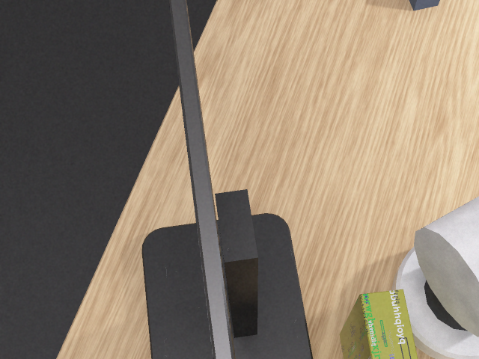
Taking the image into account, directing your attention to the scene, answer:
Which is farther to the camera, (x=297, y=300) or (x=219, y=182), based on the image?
(x=219, y=182)

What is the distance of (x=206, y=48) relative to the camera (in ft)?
3.063

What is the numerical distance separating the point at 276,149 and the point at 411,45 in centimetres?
23.0

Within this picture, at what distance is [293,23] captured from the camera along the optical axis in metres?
0.947

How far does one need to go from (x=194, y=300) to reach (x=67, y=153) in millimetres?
900

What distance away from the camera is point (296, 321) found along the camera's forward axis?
777 mm

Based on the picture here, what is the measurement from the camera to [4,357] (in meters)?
1.424

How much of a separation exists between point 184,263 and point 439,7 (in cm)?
48.2

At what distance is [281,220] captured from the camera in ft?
2.706

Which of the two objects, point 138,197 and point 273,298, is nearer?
point 273,298

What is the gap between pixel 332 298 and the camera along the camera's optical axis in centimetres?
79.7

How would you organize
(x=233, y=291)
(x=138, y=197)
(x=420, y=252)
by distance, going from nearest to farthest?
(x=233, y=291) → (x=420, y=252) → (x=138, y=197)

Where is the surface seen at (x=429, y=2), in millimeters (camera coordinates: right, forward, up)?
(248, 941, 231)

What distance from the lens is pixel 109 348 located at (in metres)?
0.780

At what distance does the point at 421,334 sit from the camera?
74.4 cm

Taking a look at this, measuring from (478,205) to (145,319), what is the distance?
14.89 inches

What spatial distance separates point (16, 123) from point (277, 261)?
40.23 inches

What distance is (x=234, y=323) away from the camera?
70.9 cm

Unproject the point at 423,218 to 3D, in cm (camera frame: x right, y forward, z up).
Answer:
(21.3, 83.3, -4.5)

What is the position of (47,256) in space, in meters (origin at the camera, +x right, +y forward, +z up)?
(-0.402, 1.506, -0.162)

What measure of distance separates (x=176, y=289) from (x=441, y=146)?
361 mm

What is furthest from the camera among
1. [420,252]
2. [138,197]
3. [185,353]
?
[138,197]

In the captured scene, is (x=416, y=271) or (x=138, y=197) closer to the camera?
(x=416, y=271)
